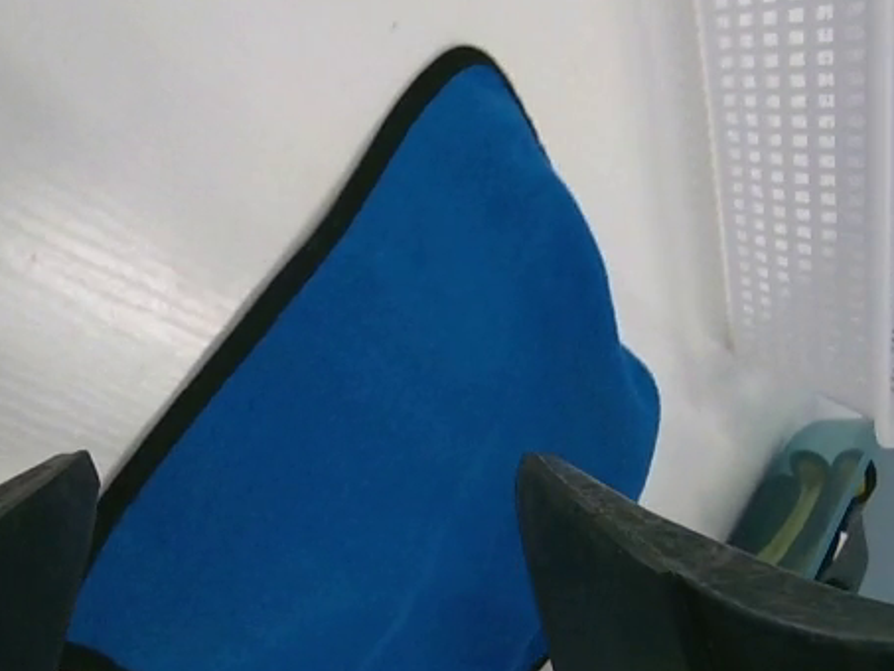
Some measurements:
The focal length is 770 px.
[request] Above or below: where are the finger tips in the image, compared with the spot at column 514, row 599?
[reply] The finger tips appear above the spot at column 514, row 599 in the image.
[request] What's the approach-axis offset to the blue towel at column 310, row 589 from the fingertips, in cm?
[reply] That'd be 4.7 cm.
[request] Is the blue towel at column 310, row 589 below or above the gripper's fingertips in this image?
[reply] The blue towel at column 310, row 589 appears below the gripper's fingertips in the image.
